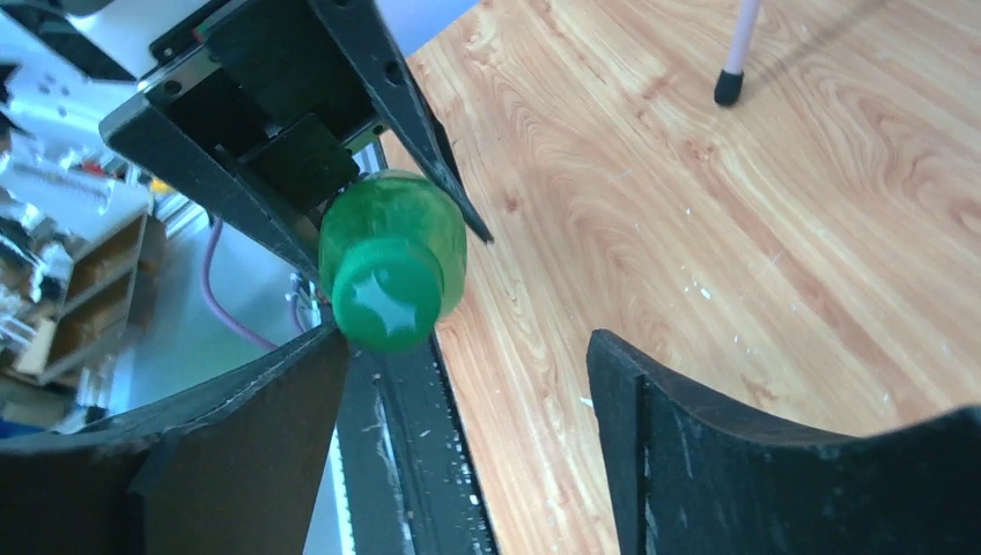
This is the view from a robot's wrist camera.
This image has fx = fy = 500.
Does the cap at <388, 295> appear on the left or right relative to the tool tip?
left
